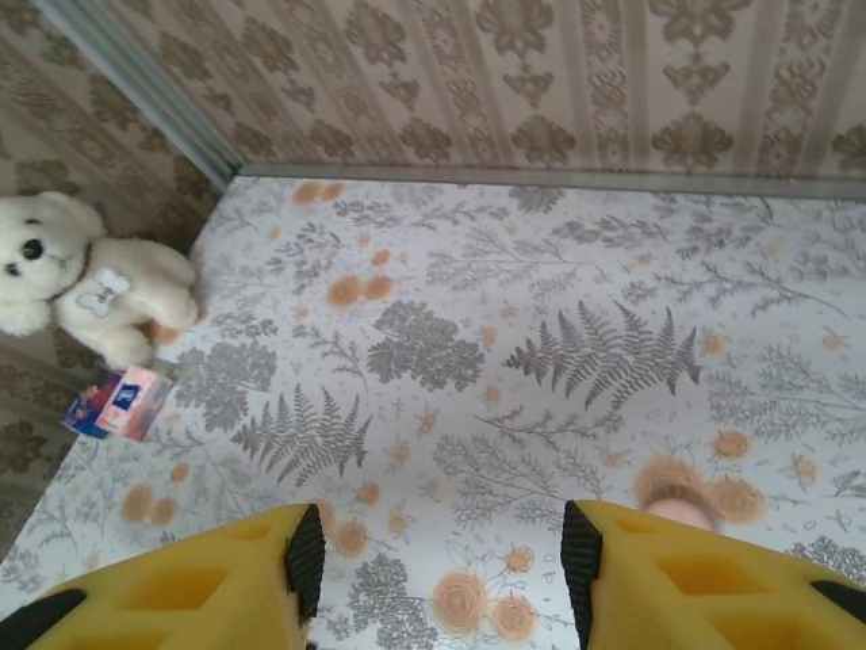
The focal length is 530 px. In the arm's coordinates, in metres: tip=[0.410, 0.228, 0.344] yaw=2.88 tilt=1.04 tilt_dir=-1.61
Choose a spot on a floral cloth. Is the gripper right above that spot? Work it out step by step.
Floral cloth: at (447, 339)
Where the gripper would land: (609, 618)
Gap right in the image ≈ -0.107 m
Gap up in the image ≈ 0.236 m
Image right, in the arm's axes = (cos(yaw), sin(yaw)) = (cos(2.88), sin(2.88)) = (-0.966, 0.259)
Image up, in the arm's axes = (-sin(yaw), cos(yaw)) = (-0.259, -0.966)
Move = gap right · image right + gap up · image up = -0.107 · (-0.966, 0.259) + 0.236 · (-0.259, -0.966) = (0.042, -0.256) m
Target = tip + move = (0.410, 0.228) + (0.042, -0.256) = (0.452, -0.028) m
Distance to move = √(0.042² + (-0.256)²) = 0.259 m
Lined up (within 0.02 m)? 0.259 ≥ 0.02, so no
